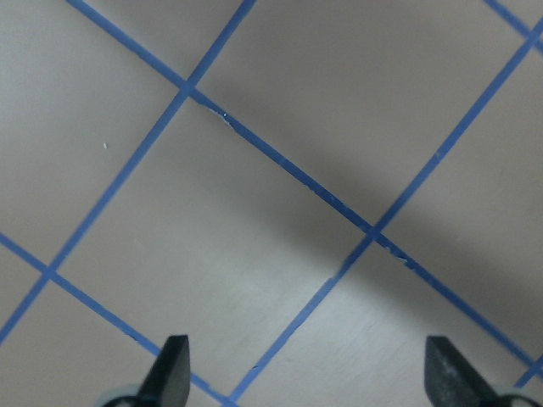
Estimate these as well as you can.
Pixel (x=249, y=240) sits 16.5 inches from the camera.
Taking depth into account, pixel (x=249, y=240) and pixel (x=409, y=278) are 7.0 inches apart.
The range from the camera to pixel (x=283, y=205) is 16.2 inches.
Pixel (x=342, y=371) and pixel (x=283, y=205) are 7.9 inches apart.
The camera sees pixel (x=523, y=363) at a depth of 17.0 inches.
Along the camera's viewing axis, pixel (x=342, y=371) is 17.3 inches out.
Measured from the camera, pixel (x=409, y=278) is 16.6 inches away.
